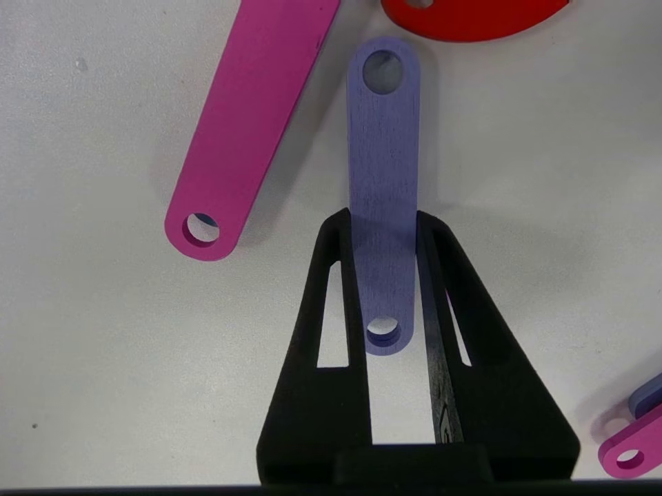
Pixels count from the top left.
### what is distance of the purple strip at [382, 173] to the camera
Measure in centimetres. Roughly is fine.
11 centimetres

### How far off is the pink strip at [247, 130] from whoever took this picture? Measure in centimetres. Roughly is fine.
11 centimetres

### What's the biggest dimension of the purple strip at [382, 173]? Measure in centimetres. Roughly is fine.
8 centimetres

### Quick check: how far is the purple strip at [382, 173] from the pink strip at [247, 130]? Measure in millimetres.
35 millimetres

